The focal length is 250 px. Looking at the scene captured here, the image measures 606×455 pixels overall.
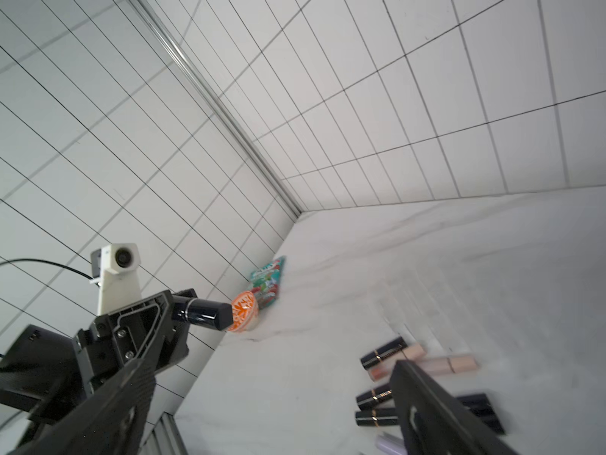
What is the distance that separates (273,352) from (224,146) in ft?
1.933

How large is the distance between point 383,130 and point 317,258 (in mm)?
348

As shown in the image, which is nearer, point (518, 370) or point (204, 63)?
point (518, 370)

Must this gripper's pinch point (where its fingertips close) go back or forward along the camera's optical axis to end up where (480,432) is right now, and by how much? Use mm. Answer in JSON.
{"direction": "back", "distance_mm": 25}

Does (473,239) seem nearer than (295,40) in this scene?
Yes

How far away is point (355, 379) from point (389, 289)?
173 mm

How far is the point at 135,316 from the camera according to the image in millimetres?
218

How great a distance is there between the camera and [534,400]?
32.8 centimetres

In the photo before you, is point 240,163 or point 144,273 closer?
point 144,273

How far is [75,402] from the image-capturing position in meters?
0.230

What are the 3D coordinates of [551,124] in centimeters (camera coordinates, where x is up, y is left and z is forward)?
(14.9, -38.4, 45.0)

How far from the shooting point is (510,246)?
462 millimetres

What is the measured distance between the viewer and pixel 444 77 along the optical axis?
0.489m

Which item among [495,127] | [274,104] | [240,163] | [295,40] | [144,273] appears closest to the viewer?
[495,127]

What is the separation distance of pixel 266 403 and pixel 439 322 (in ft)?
1.186

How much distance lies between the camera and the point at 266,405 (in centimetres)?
51.4

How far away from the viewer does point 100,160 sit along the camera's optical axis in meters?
0.586

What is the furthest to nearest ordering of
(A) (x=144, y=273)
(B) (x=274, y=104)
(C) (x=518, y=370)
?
(B) (x=274, y=104) > (A) (x=144, y=273) > (C) (x=518, y=370)

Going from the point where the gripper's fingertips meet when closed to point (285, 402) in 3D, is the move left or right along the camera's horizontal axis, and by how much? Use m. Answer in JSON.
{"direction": "left", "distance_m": 0.027}

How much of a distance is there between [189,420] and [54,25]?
0.943 metres

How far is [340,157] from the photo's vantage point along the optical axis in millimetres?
750

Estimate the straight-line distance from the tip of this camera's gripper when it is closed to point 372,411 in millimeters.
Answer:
378

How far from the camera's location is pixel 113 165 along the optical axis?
0.604m

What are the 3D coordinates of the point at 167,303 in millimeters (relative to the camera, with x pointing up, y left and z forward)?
(-66, 128, 224)

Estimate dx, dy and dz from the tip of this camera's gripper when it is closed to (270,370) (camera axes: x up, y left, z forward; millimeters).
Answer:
(-250, 66, 475)

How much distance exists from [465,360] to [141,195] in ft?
2.494

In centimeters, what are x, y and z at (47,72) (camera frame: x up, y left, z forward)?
(33.5, 59.0, 51.7)
